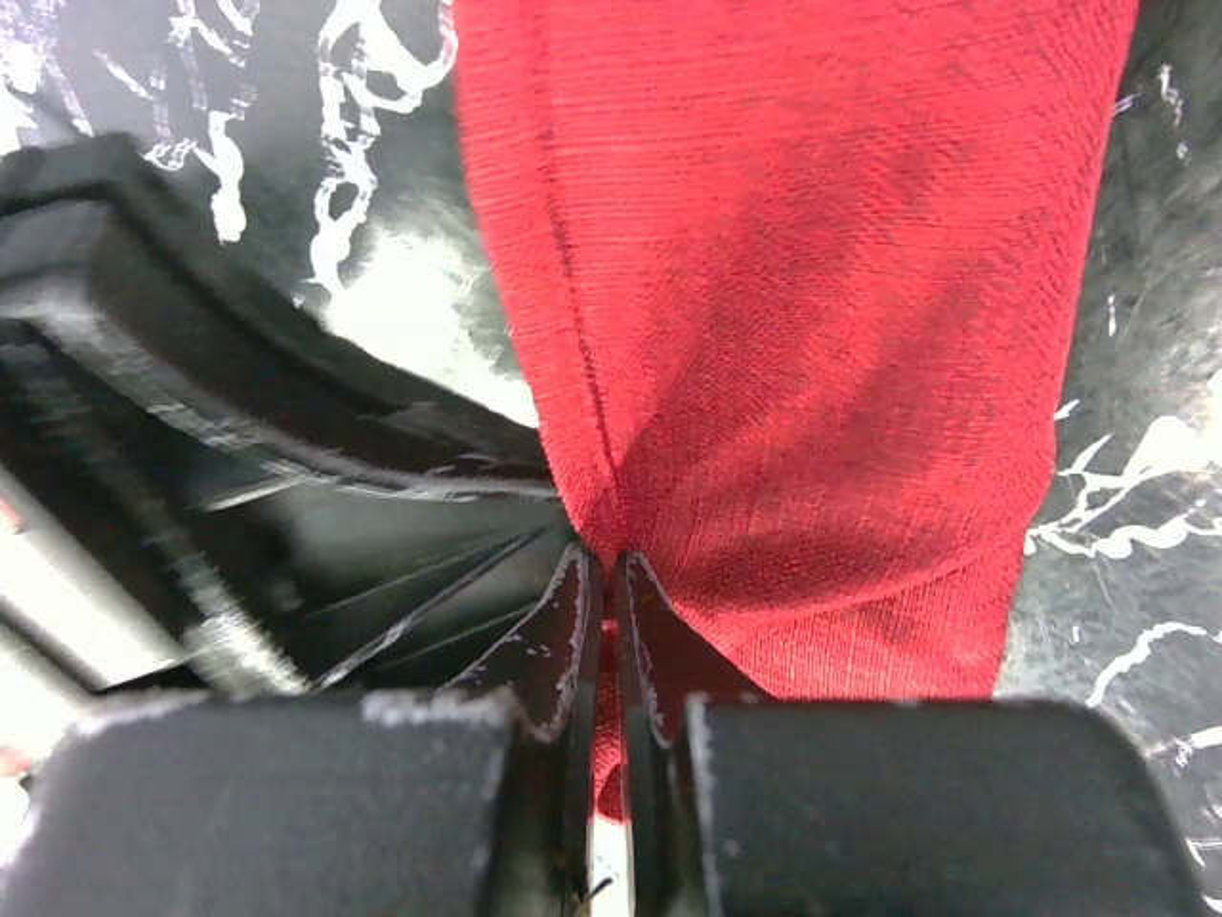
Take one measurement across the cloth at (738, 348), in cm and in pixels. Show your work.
True size ~ 8.7 cm
Edge pixels: (518, 348), (1066, 348)
Size in pixels = 1066 - 518 = 548 px
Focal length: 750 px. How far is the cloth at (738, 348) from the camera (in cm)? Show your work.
Distance from the camera = focal length * true size / size in pixels = 750 * 8.7 / 548 = 11.9 cm
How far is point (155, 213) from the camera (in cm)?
10.0
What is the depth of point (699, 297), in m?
0.119
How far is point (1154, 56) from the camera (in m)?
0.092
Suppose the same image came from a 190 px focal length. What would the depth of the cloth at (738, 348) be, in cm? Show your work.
Distance from the camera = focal length * true size / size in pixels = 190 * 8.7 / 548 = 3.0 cm
